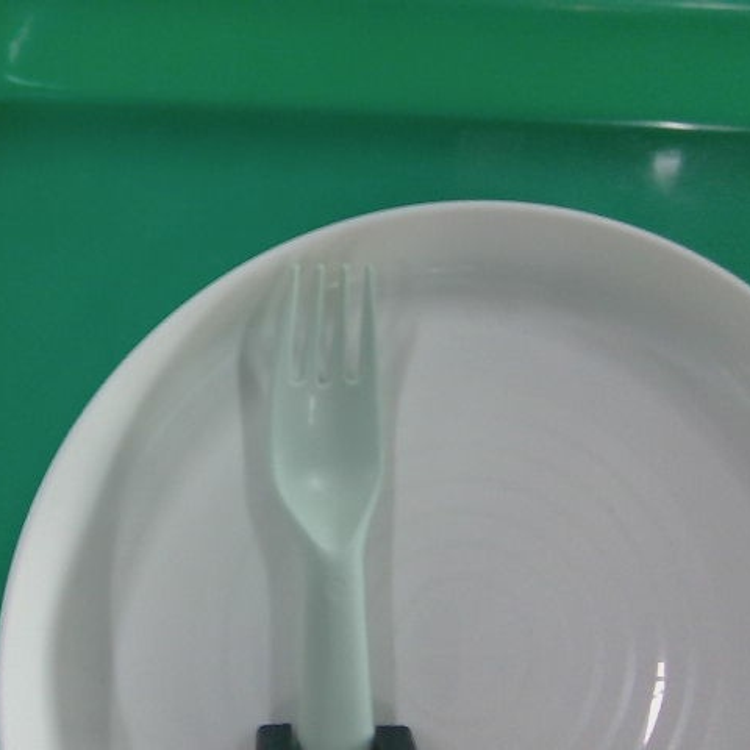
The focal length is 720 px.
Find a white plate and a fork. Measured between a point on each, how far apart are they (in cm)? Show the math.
White plate: at (575, 547), depth: about 15.6 cm
Fork: at (325, 444), depth: about 15.2 cm
Gap in the image plane: about 5.9 cm
Depth gap = 15.6 - 15.2 = 0.4 cm
Distance = sqrt(gap in the image plane^2 + depth gap^2) = sqrt(5.9^2 + 0.4^2) = 5.9 cm
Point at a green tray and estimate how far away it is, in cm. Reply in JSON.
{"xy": [17, 178], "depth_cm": 16.2}
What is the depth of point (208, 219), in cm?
16.3
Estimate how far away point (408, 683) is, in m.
0.15
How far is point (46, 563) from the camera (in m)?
0.14
